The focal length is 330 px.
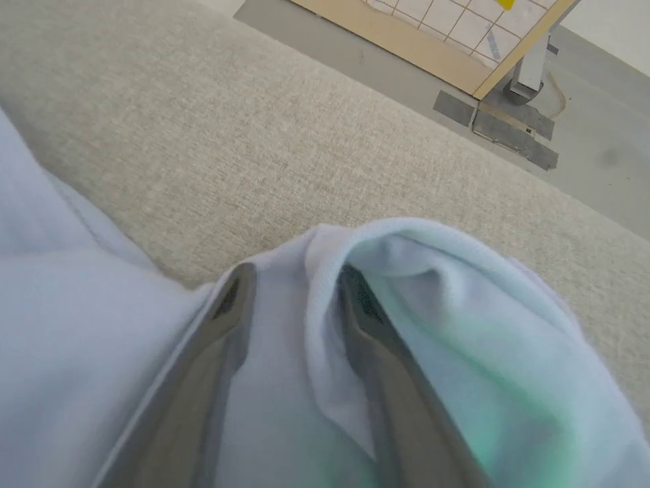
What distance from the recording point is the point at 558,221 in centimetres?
14.8

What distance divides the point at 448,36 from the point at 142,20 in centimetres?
56.7

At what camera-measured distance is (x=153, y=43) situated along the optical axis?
0.13m

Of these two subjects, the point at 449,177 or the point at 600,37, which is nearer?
the point at 449,177

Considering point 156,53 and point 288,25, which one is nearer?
point 156,53

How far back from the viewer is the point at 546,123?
2.246 feet

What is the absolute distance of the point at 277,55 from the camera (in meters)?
0.14

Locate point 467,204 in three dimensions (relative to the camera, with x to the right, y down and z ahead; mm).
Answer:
(56, -16, 138)

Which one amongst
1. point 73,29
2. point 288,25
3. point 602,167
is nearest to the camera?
point 73,29

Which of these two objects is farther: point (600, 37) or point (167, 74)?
point (600, 37)

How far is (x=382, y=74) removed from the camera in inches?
24.35

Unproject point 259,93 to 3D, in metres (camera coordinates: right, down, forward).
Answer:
(-0.026, -0.061, 0.132)

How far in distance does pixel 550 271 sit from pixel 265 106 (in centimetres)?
12.7

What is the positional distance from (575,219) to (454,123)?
1.757 feet

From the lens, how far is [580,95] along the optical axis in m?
0.71

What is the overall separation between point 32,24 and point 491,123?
69.4 centimetres

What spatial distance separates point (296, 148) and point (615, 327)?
14.0 cm

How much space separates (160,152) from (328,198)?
0.203ft

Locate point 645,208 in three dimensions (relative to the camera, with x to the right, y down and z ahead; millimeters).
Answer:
(613, -68, 689)

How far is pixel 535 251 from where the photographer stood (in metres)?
0.14

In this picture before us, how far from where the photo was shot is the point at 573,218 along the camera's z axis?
0.15 metres

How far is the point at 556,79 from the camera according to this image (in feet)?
2.32

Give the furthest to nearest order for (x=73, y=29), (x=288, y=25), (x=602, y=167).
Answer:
(x=602, y=167), (x=288, y=25), (x=73, y=29)
